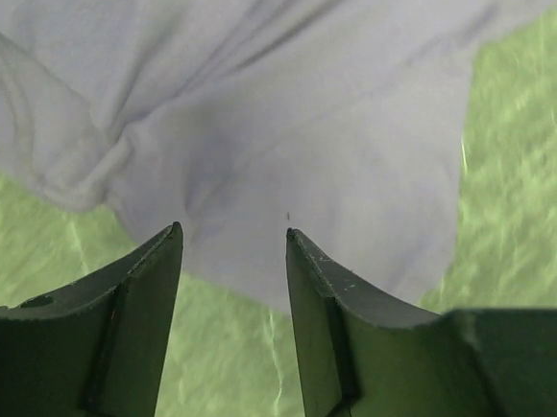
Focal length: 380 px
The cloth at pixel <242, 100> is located 0.10 m from the end effector's fingertips.
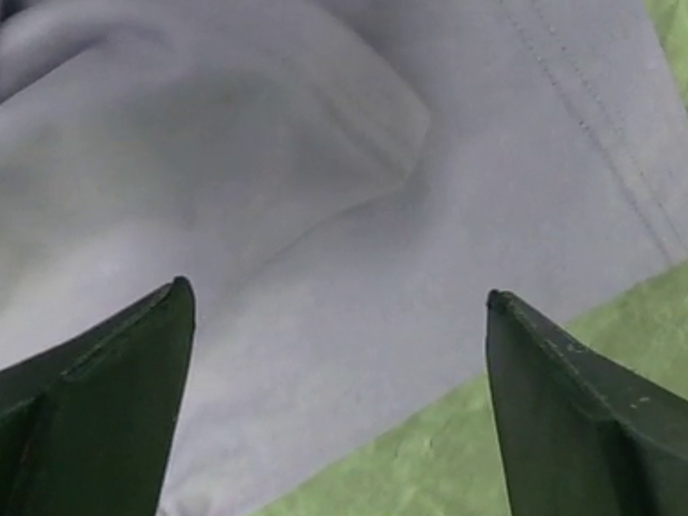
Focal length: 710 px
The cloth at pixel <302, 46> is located 0.06 m from the end effector's fingertips.
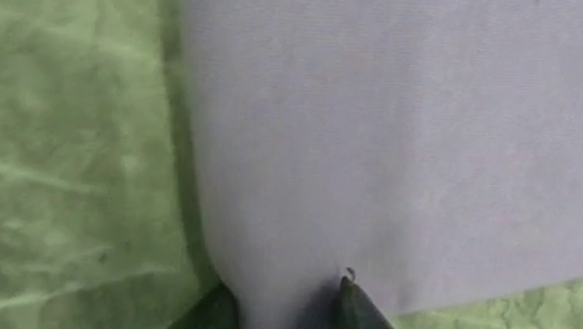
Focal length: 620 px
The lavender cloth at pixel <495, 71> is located 0.07 m from the end effector's fingertips.
